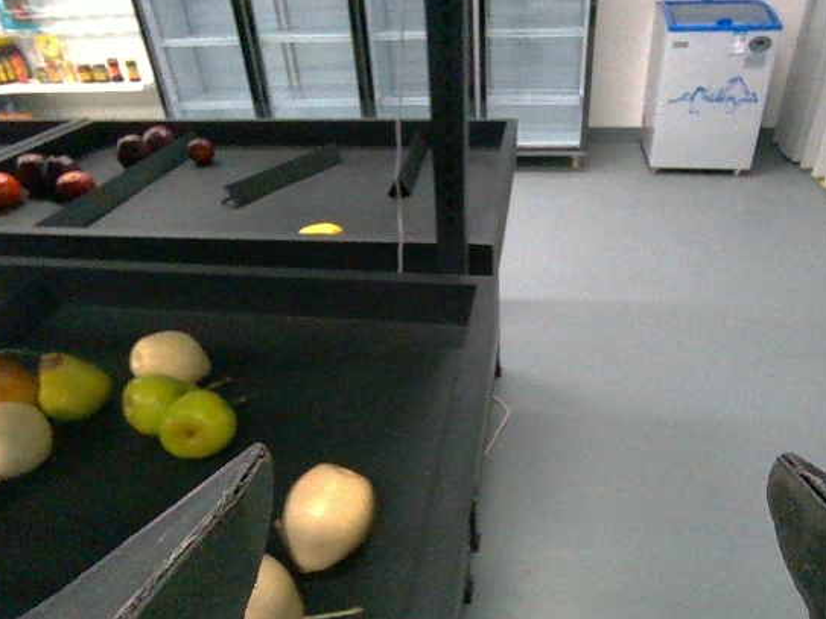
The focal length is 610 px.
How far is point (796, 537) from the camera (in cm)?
9.2
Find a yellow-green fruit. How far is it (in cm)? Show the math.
Location: (72, 385)
Edge pixels: (75, 358), (75, 420)
Span in pixels = 420 - 358 = 62 px
True span: about 7.2 cm
Distance = focal length * true span / span in pixels = 610 * 7.2 / 62 = 70.8 cm
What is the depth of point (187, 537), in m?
0.07
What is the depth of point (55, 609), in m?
0.06
